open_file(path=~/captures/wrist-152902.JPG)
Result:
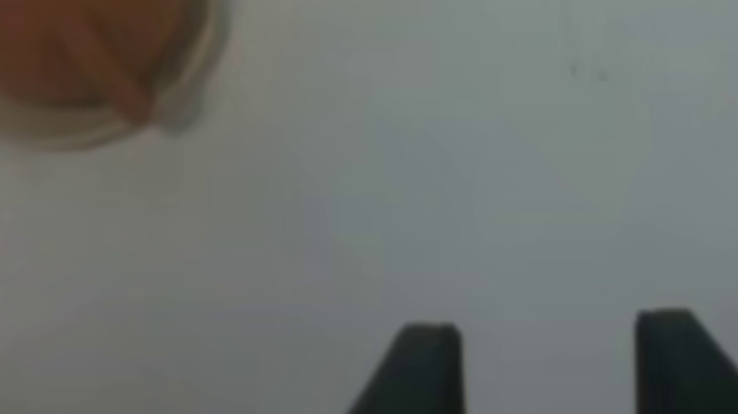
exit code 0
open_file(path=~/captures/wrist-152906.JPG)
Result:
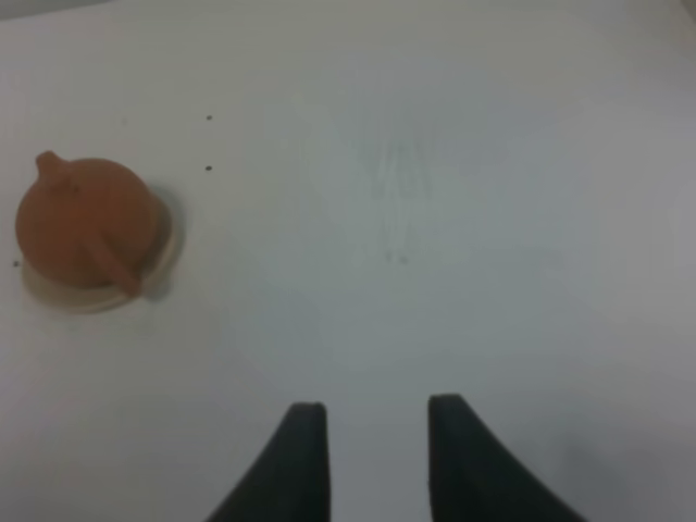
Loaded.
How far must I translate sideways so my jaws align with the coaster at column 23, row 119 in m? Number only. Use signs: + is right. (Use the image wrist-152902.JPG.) -0.185
